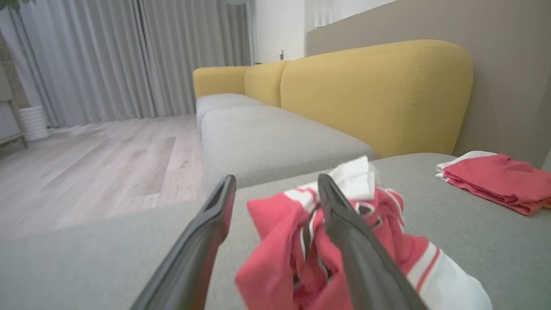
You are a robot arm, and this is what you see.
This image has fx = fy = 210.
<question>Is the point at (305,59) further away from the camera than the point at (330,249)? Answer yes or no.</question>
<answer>yes</answer>
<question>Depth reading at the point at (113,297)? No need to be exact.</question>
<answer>Around 20 cm.</answer>
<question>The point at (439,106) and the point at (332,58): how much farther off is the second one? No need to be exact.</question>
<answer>About 35 cm further away.</answer>
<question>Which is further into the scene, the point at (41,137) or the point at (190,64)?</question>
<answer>The point at (190,64) is further away.</answer>
